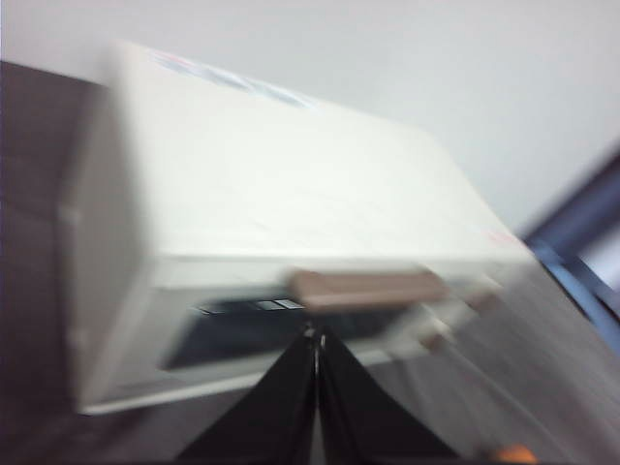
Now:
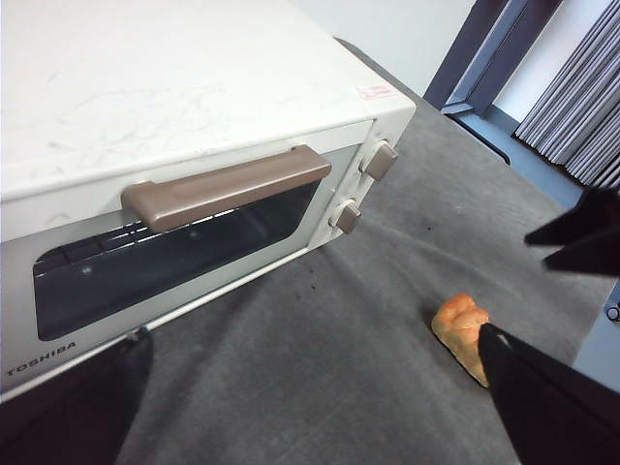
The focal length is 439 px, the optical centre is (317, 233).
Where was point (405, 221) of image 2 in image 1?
[481, 355]
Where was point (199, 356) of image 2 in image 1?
hidden
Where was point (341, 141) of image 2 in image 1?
[460, 274]
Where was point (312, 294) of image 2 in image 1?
hidden
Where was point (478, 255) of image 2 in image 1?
[547, 415]
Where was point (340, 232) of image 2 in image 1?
[421, 349]
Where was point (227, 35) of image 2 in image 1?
[386, 157]
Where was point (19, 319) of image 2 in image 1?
[165, 346]
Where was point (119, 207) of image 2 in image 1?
[284, 284]
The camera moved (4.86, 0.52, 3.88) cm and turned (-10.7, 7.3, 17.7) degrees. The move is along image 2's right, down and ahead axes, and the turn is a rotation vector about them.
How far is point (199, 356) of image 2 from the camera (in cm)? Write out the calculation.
Match in image 1: hidden, so can't triangulate
Estimated depth ≈ 37.5 cm
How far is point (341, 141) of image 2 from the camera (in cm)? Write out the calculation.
Match in image 1: (460, 274)
Lens distortion: small
Corrected for the turn = (460, 274) rotated by (10.7, -7.3, -17.7) degrees = (395, 157)
Shift in x = 395 − 341 = 54 px
Pixels from centre = 395 − 317 = 78 px
Depth = (focal length × move right − pixels from centre × move ahead) ÷ shift = (439 × 4.86 − 78 × 3.88) ÷ 54 = (2133.54 − 302.64) ÷ 54 = 1830.9 ÷ 54 = 33.9 cm
